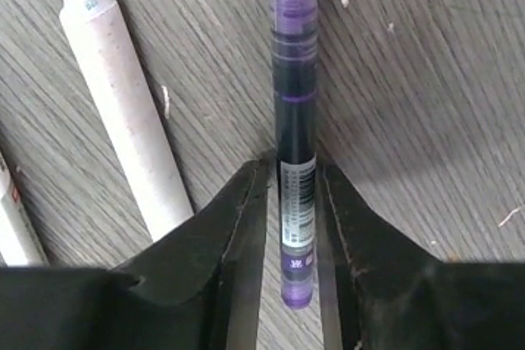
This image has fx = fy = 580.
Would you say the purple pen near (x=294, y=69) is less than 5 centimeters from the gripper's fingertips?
Yes.

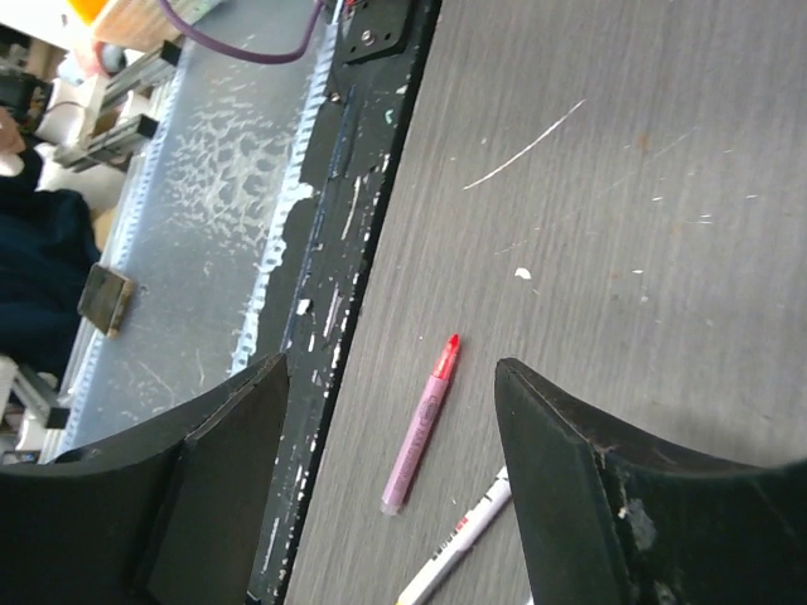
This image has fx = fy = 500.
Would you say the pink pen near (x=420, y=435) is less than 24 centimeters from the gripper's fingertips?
Yes.

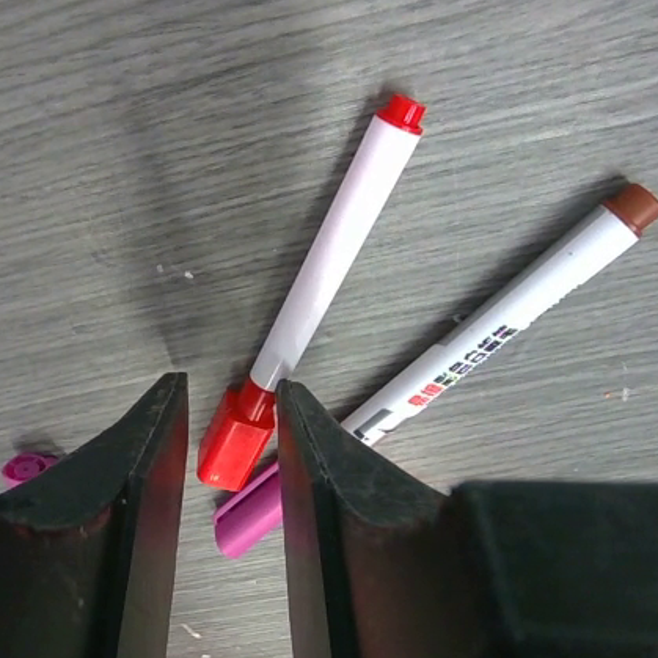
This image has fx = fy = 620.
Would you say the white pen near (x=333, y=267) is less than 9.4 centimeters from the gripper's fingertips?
Yes.

